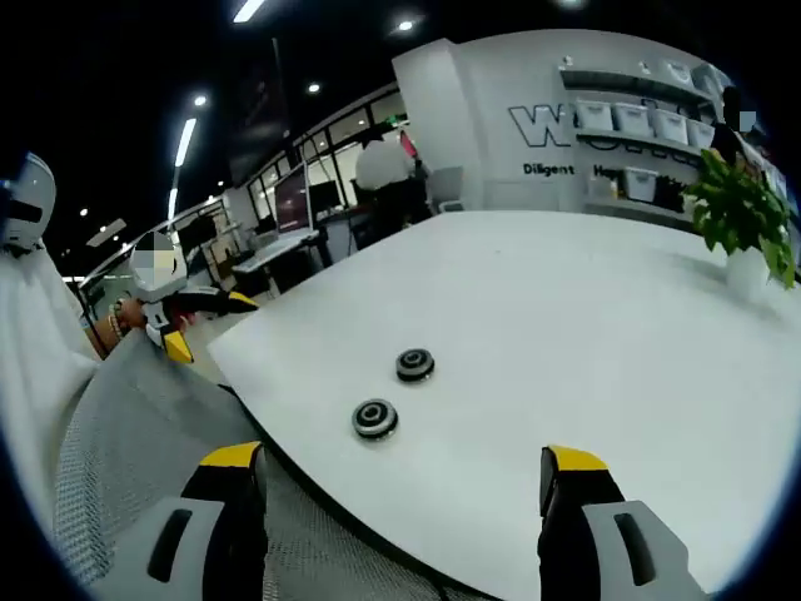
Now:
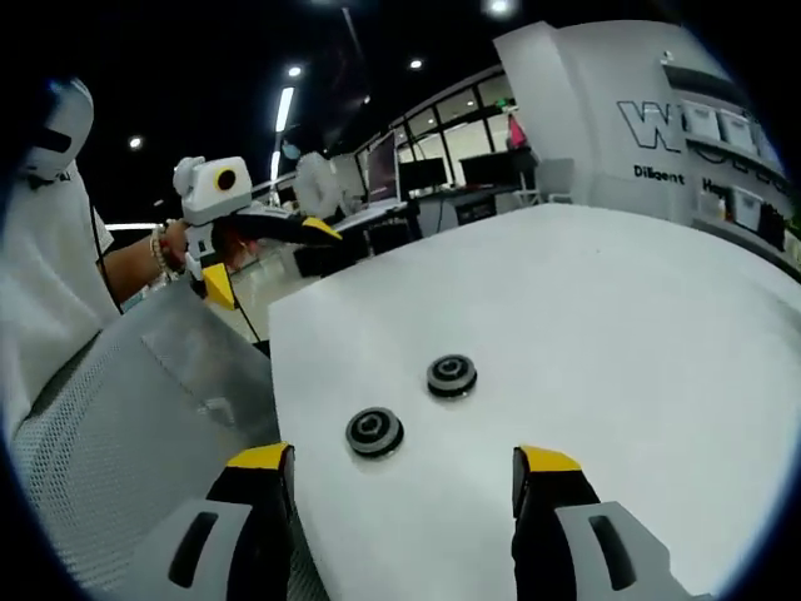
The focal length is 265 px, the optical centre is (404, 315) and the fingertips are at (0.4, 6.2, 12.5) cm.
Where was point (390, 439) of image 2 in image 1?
[390, 422]
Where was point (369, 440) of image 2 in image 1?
[373, 424]
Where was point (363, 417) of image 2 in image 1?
[365, 407]
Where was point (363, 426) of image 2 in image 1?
[366, 414]
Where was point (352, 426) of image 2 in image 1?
[356, 415]
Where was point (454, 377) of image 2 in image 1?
[417, 365]
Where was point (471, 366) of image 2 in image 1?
[428, 355]
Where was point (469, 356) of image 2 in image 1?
[426, 348]
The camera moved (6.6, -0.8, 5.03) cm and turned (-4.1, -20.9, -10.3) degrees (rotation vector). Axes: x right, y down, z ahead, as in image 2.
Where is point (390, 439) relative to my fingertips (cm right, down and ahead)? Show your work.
Match in image 1: (390, 422)
Lens distortion: small
With the camera's turn undone = (390, 422) rotated by (4.1, 20.9, 10.3) degrees = (470, 408)
Parallax in x = 470 - 390 = 80 px
Pixels from centre = 470 - 404 = 66 px
Depth = (focal length * move right - pixels from centre * move ahead) / parallax = (265 * 6.6 - 66 * 5.03) / 80 = (1749 - 331.98) / 80 = 1417.02 / 80 = 17.7 cm
Right of the camera: about -1.0 cm
Down from the camera: about 8.9 cm
From the fingertips = (right, down, depth) - fingertips = (-1.0, 8.9, 17.7) - (0.4, 6.2, 12.5) = (-1.4, 2.7, 5.2) cm
Between the fingers? no
